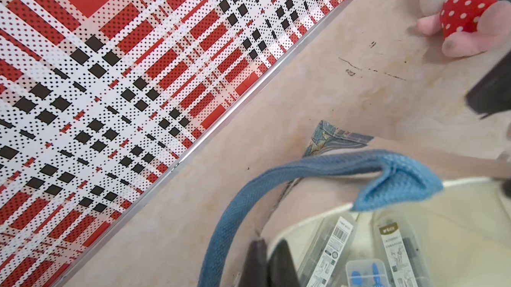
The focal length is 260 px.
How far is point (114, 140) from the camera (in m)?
0.54
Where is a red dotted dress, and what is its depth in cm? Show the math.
Pixel: (469, 1)
Opposite edges: (446, 0), (477, 22)
Span in the image = sqrt((477 - 446)^2 + (22 - 0)^2) = 38 px
Actual span: about 6.1 cm
Distance = focal length * actual span / span in the image = 260 * 6.1 / 38 = 41.7 cm
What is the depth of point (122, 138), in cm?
54.4
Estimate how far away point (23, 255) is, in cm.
52.7
